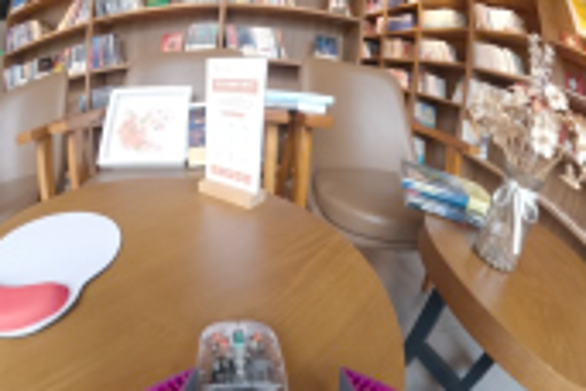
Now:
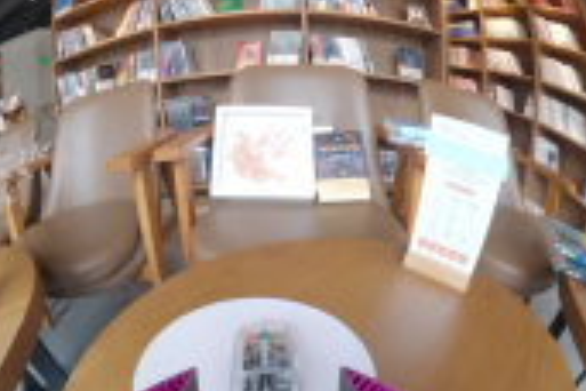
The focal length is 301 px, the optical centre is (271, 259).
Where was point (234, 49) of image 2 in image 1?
[159, 41]
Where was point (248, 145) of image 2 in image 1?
[134, 121]
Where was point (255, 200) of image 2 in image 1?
[133, 167]
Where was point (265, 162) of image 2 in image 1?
[146, 135]
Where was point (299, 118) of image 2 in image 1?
[180, 95]
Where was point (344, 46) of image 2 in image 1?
[258, 35]
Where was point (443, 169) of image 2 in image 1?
[220, 100]
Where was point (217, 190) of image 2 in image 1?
[104, 159]
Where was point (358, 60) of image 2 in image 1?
[270, 47]
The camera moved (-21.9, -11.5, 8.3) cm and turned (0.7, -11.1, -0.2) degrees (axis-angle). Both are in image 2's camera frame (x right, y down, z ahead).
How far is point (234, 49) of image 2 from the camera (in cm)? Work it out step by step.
In image 1: (159, 41)
Lens distortion: too large to triangulate
Depth by eye ~ 165.2 cm
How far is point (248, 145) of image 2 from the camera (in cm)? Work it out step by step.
In image 1: (134, 121)
Lens distortion: too large to triangulate
Depth by eye ~ 86.1 cm
